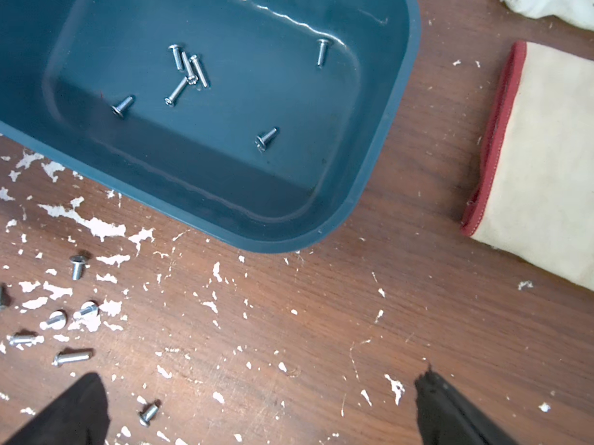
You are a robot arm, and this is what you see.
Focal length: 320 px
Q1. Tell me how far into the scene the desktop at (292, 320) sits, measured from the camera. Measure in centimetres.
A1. 22.6

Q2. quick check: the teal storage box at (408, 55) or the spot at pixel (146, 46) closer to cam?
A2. teal storage box at (408, 55)

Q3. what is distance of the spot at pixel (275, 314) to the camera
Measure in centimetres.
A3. 22.5

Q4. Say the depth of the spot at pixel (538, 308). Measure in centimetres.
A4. 23.7

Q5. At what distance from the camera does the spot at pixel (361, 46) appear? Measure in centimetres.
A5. 22.6

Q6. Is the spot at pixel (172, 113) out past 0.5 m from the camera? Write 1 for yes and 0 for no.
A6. 0

